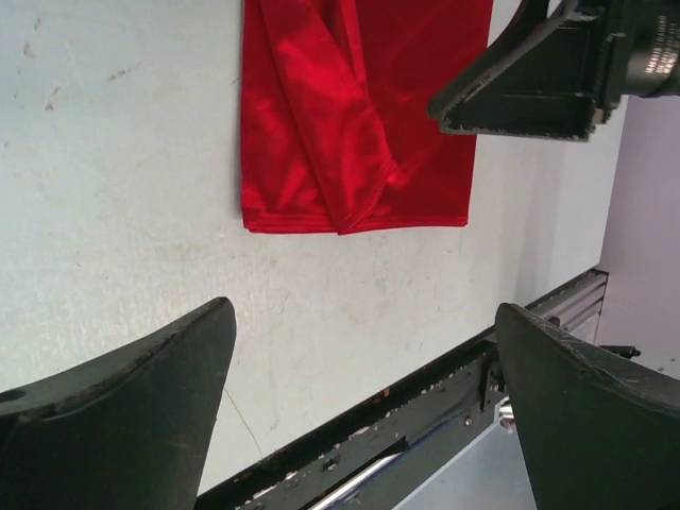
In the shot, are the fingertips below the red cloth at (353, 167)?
Yes
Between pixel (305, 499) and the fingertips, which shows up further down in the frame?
Pixel (305, 499)
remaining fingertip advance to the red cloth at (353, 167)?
Around 15.1 centimeters
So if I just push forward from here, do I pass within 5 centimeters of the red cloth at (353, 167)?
No
